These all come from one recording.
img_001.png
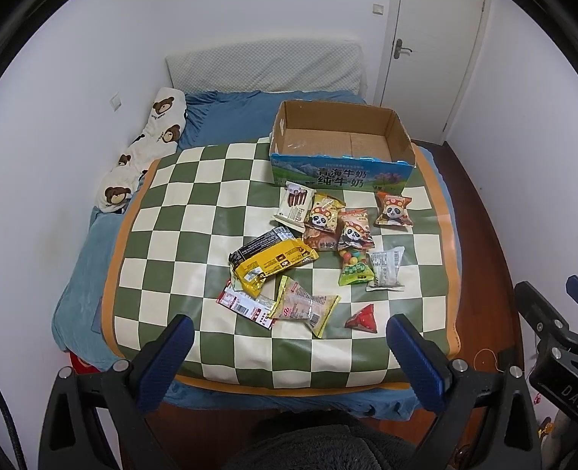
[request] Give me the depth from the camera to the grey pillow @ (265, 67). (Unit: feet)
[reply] 4.8 feet
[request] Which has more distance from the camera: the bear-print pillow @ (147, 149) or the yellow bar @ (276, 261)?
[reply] the bear-print pillow
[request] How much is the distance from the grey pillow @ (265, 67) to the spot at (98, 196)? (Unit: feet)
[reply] 4.8 feet
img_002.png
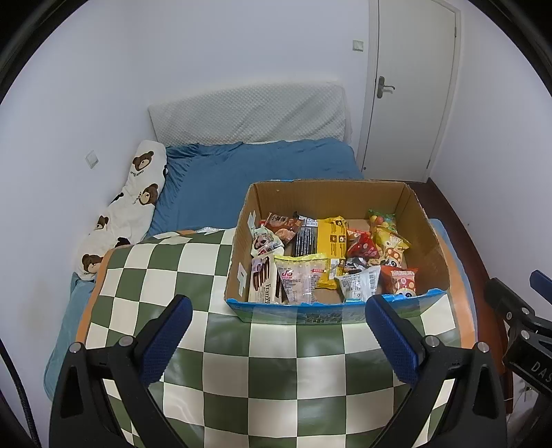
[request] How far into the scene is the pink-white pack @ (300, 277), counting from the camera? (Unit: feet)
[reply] 1.1 feet
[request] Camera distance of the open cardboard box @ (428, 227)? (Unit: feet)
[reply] 1.0 feet
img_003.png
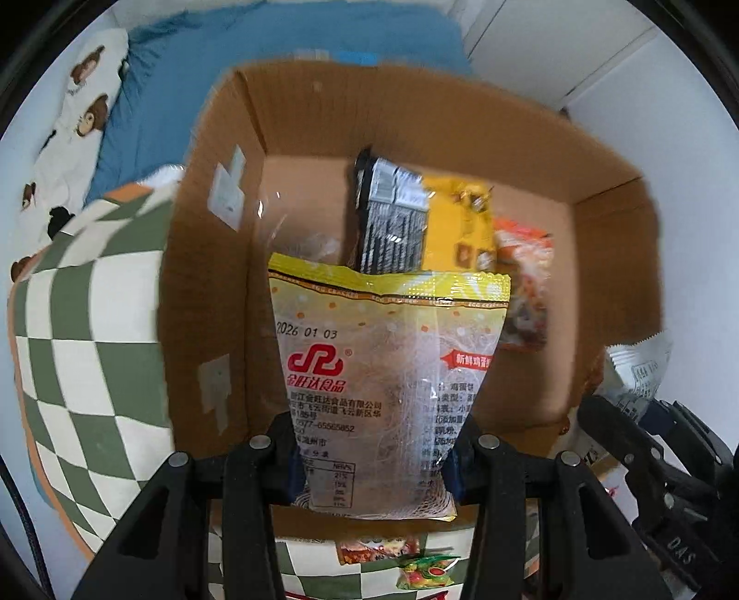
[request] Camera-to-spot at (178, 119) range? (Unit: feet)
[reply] 0.3 feet
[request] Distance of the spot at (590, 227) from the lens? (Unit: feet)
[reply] 0.7 feet
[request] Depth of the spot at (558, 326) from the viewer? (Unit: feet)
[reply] 0.8 feet
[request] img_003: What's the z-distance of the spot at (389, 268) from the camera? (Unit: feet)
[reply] 0.6 feet
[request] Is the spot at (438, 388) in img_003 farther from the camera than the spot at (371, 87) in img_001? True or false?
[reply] false
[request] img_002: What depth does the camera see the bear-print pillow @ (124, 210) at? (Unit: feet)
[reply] 3.3 feet
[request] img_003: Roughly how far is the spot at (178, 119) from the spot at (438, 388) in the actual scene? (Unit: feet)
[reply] 0.6 feet
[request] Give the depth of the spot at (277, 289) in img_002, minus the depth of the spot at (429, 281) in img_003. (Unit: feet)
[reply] 0.9 feet
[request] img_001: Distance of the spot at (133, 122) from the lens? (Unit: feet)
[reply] 3.8 feet
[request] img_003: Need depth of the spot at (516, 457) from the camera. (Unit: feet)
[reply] 0.2 feet
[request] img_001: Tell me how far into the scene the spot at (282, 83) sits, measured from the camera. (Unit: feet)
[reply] 5.2 feet
